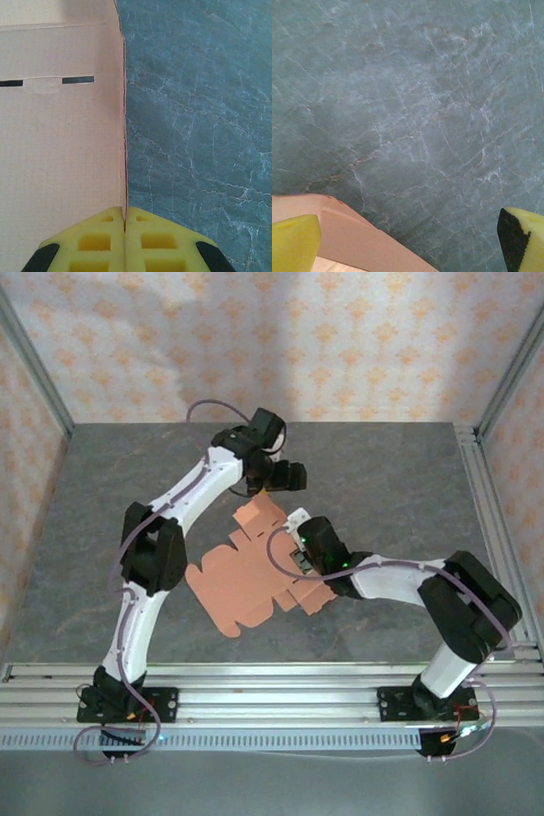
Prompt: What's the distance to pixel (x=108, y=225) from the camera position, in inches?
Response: 3 inches

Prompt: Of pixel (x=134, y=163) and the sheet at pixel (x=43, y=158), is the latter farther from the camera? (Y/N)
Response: N

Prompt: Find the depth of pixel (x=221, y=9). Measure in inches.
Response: 11 inches

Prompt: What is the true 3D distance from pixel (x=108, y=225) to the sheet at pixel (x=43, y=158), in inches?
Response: 3 inches

